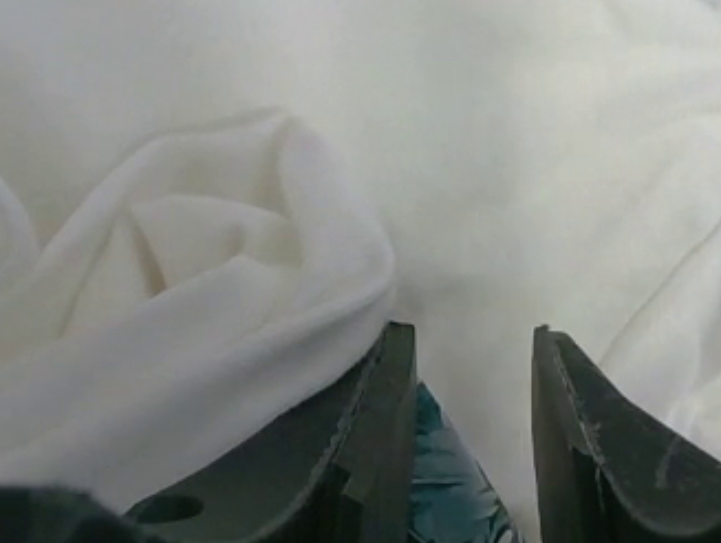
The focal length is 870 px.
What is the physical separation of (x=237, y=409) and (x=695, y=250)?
0.123m

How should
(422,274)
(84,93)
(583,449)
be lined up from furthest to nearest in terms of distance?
(422,274) > (84,93) > (583,449)

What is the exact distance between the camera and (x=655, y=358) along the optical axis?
0.198 m

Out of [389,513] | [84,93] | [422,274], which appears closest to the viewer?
[389,513]

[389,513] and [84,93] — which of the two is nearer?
[389,513]

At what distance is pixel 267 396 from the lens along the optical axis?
130 millimetres

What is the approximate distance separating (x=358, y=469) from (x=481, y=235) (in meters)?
0.083

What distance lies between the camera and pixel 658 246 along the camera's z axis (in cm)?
19.1

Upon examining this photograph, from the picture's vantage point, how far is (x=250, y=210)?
0.136 meters

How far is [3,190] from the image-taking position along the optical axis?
12.4 cm

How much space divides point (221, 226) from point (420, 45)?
0.164 ft

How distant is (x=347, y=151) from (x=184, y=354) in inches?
1.74

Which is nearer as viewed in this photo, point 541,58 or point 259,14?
point 259,14

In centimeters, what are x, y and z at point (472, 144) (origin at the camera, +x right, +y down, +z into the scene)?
(2.1, -2.4, 16.1)

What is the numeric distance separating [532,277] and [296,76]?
62 millimetres

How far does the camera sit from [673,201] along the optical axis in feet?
0.627

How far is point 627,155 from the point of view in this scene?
18.1 cm

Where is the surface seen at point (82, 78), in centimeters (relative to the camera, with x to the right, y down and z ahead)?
(-3.9, -2.7, 12.8)

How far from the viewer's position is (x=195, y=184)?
137 mm

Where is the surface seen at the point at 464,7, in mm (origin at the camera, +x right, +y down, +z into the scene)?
(19, -49, 157)

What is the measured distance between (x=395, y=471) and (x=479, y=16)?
0.086 metres

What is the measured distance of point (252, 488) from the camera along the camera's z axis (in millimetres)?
82

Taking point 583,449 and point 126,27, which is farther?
point 126,27
